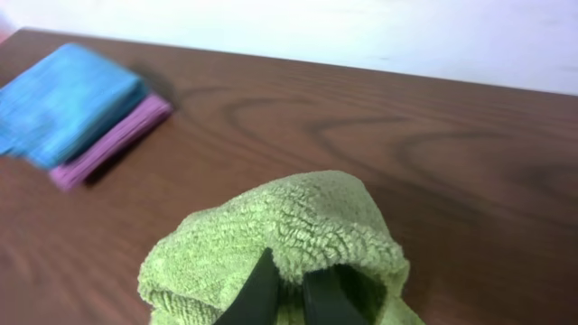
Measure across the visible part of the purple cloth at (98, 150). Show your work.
True size ≈ 14.7 cm
Edge pixels: (56, 183), (164, 101)
Apparent size = √((164 − 56)² + (183 − 101)²) = 136 px
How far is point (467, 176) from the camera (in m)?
0.255
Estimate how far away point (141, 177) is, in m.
0.329
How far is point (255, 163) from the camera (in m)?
0.308
